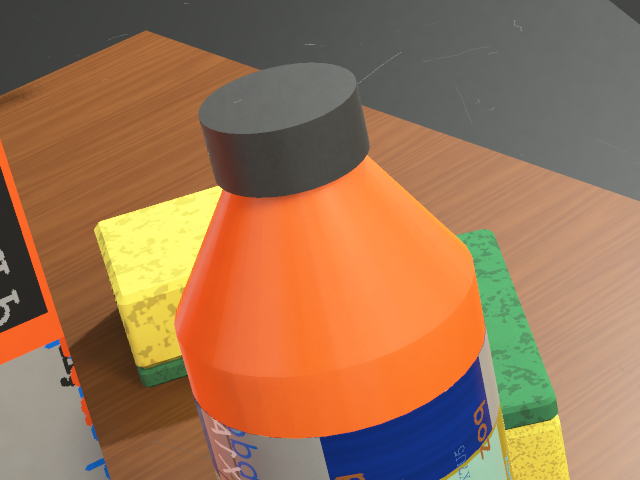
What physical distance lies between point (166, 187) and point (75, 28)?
205mm

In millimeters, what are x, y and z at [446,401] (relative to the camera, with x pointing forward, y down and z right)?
(322, 30, 24)

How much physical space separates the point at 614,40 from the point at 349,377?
381mm

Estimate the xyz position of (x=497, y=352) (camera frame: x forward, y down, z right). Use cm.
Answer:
(41.4, 2.7, 4.3)

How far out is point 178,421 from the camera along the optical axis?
48.4 cm

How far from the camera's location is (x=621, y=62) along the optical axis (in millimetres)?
641

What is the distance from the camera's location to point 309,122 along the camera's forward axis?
0.304 metres

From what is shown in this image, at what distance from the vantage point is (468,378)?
326 millimetres

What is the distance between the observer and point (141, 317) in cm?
49.1

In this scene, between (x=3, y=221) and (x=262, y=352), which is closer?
(x=262, y=352)

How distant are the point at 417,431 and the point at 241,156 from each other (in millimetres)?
61

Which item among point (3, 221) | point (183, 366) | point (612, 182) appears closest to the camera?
point (3, 221)

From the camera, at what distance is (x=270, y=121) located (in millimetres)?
307

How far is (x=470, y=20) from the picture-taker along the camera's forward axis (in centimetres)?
70.9

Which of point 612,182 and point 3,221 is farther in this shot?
point 612,182

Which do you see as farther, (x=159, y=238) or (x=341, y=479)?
(x=159, y=238)

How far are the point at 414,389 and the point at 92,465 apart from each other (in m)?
0.082

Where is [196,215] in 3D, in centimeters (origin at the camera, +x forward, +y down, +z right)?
(52.5, -0.8, -3.8)

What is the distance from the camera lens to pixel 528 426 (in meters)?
0.396

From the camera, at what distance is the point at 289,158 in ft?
1.003

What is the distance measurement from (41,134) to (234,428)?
38.7cm

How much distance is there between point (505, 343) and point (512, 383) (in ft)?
0.058

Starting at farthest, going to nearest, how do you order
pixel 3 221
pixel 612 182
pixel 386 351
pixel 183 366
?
pixel 612 182
pixel 183 366
pixel 3 221
pixel 386 351
